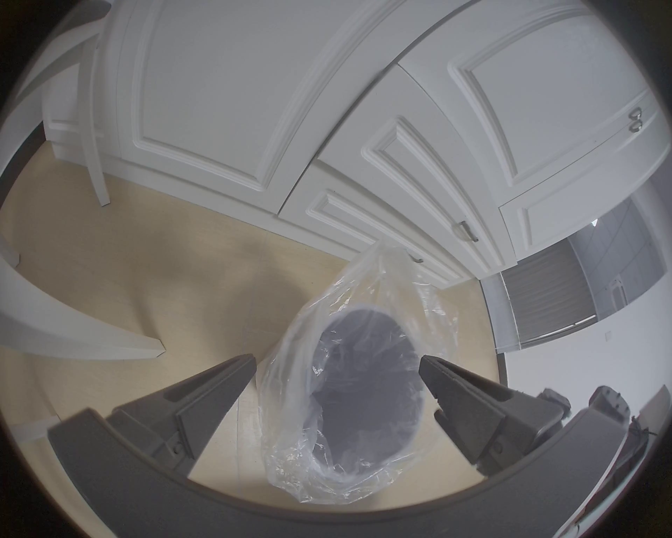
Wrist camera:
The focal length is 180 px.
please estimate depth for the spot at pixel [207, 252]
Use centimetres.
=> 36 centimetres or so.
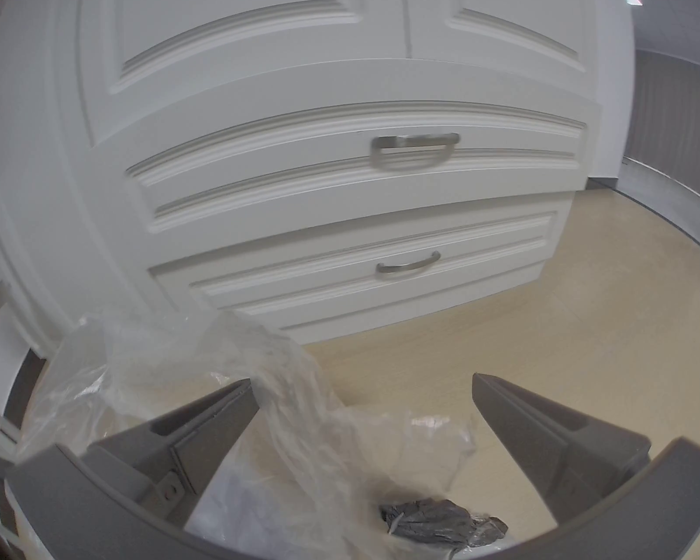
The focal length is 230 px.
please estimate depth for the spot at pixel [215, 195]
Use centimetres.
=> 23 centimetres or so.
